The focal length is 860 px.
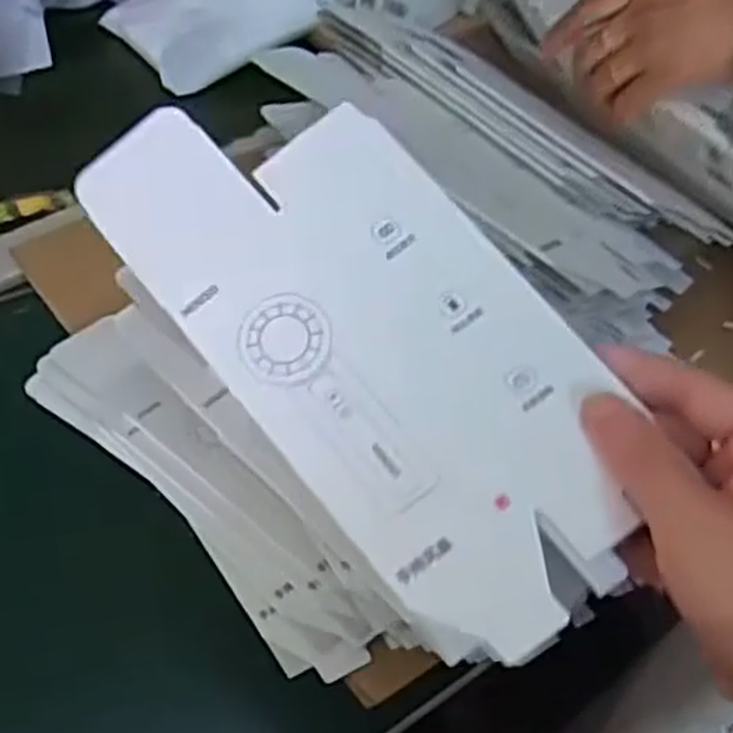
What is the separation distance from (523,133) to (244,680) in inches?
16.13

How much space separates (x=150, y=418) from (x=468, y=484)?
239mm

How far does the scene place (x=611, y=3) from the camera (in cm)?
62.0

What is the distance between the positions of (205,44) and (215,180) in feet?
1.47

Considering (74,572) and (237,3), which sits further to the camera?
(237,3)

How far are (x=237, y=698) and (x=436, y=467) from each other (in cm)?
30.3

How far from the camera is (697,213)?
67.6cm

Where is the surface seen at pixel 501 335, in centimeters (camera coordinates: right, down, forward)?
(5.1, -0.8, 37.1)

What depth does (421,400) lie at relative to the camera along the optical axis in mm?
361

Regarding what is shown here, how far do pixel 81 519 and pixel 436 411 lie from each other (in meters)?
0.30

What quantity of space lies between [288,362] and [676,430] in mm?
154

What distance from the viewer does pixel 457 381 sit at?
0.36 meters

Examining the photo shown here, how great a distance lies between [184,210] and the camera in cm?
39.2

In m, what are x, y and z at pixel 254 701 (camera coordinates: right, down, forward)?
(-0.077, 0.232, 0.561)

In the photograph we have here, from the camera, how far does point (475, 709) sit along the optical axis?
109.6 cm

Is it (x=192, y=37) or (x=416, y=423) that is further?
(x=192, y=37)

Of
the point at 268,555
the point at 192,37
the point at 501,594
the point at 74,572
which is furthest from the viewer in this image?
the point at 192,37

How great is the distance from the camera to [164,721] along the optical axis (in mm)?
535

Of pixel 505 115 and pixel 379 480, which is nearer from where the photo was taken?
pixel 379 480

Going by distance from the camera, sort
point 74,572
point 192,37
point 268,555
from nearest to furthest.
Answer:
point 268,555 < point 74,572 < point 192,37

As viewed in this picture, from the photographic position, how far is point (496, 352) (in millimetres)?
368

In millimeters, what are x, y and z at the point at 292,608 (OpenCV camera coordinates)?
(-41, 133, 453)

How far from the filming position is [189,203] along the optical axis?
1.288ft
